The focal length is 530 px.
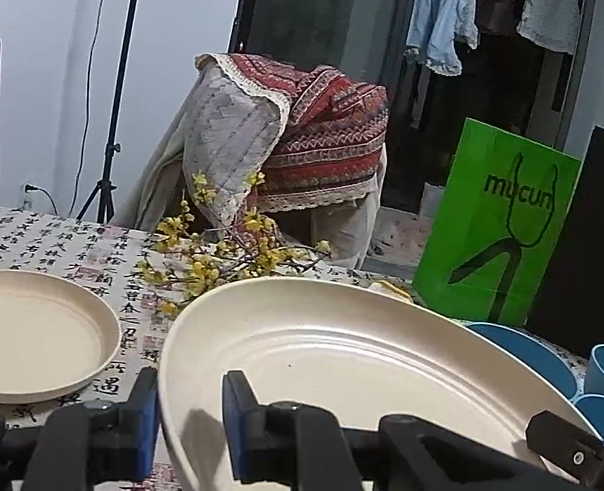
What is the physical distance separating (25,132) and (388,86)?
1.447 m

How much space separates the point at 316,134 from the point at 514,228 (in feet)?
1.994

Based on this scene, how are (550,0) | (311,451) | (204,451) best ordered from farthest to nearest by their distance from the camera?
(550,0), (204,451), (311,451)

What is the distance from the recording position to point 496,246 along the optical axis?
719mm

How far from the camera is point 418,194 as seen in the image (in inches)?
160.31

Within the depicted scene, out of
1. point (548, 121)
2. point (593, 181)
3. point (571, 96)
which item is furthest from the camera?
point (548, 121)

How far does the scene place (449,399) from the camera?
0.229 metres

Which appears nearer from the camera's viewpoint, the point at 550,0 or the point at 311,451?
the point at 311,451

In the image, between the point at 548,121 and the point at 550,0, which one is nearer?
the point at 550,0

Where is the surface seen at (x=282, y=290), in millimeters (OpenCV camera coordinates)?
(-8, 19, 219)

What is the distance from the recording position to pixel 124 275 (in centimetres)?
60.4

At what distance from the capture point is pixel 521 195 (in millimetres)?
693

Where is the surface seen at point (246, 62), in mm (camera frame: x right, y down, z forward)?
(-127, -459, 1260)

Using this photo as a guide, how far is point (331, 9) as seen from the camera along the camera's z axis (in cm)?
202.2

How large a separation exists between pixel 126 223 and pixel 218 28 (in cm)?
87.6

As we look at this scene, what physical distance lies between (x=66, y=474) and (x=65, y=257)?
0.593m

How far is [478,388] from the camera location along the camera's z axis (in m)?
0.237

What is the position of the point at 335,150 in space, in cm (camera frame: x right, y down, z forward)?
(8.2, -21.8, 121.4)

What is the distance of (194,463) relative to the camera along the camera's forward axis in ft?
0.437

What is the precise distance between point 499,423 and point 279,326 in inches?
4.54

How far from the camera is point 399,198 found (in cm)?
399.7

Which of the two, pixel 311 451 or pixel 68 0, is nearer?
pixel 311 451

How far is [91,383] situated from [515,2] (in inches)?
127.02
